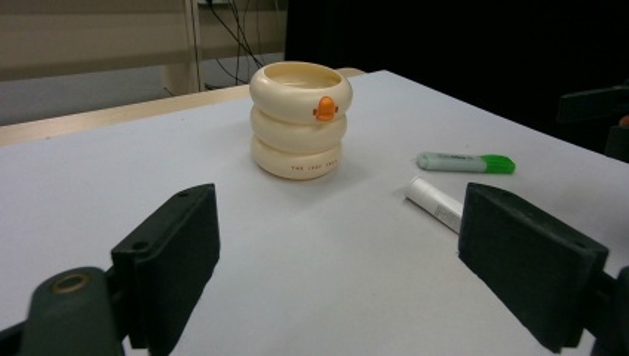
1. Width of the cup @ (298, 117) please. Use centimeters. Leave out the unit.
9
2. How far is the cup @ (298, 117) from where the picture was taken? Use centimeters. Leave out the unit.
29
